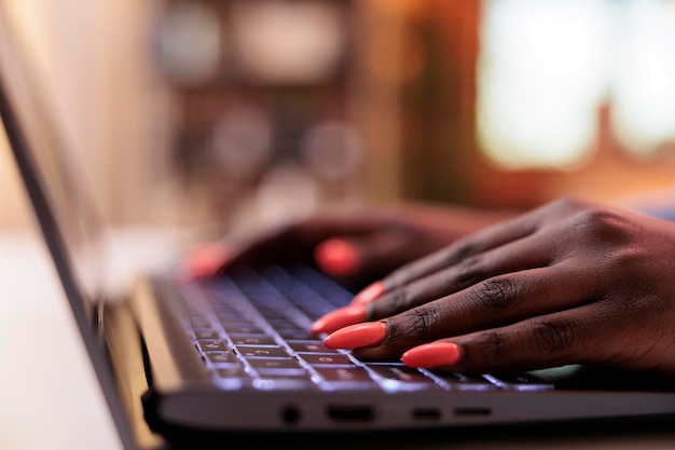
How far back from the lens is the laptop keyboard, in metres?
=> 0.365 meters.
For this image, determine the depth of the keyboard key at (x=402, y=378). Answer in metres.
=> 0.324 meters.
